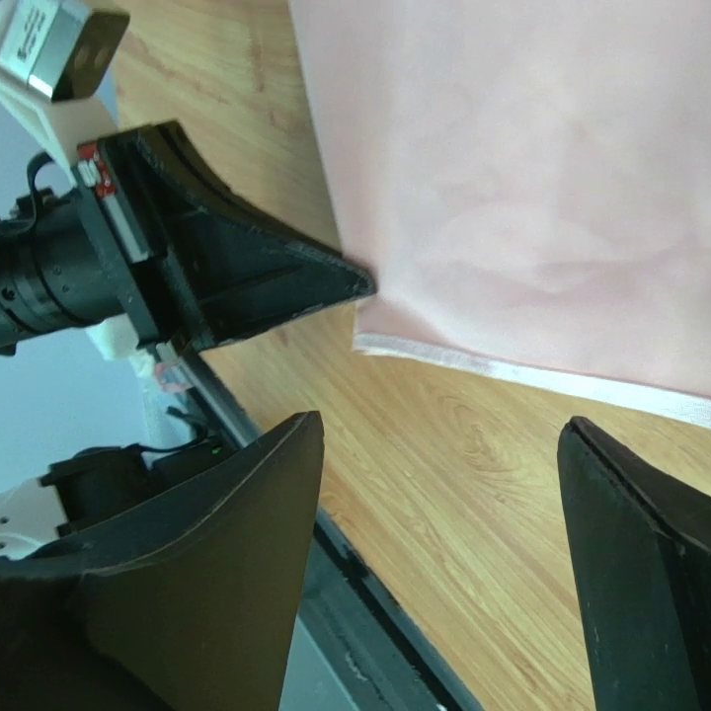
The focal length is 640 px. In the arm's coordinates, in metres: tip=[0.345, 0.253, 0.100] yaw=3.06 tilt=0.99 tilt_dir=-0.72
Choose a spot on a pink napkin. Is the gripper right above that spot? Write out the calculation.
Pink napkin: at (669, 189)
Spot straight below the gripper: (652, 345)
Error right in the picture ≈ 0.001 m
Error up in the picture ≈ 0.048 m
Picture right, in the arm's axes = (cos(yaw), sin(yaw)) = (cos(3.06), sin(3.06)) = (-0.997, 0.082)
Picture up, in the arm's axes = (-sin(yaw), cos(yaw)) = (-0.082, -0.997)
Move = error right · picture right + error up · picture up = 0.001 · (-0.997, 0.082) + 0.048 · (-0.082, -0.997) = (-0.005, -0.048) m
Goal = tip + move = (0.345, 0.253) + (-0.005, -0.048) = (0.340, 0.205) m
Distance to move = √((-0.005)² + (-0.048)²) = 0.048 m
Lined up (within 0.02 m)? 0.048 ≥ 0.02, so no
